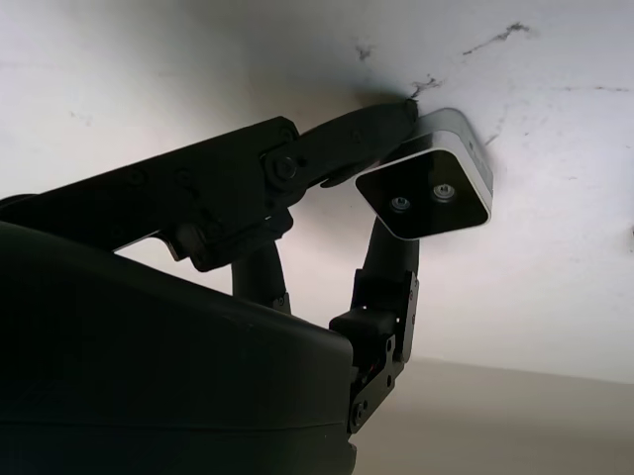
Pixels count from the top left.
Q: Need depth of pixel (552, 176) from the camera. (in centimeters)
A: 16.3
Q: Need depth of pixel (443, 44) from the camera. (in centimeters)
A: 11.3
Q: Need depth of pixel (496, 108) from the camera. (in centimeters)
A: 13.3
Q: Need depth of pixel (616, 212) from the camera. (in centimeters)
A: 18.1
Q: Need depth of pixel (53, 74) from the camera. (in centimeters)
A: 14.7
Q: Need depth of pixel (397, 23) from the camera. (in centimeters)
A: 10.9
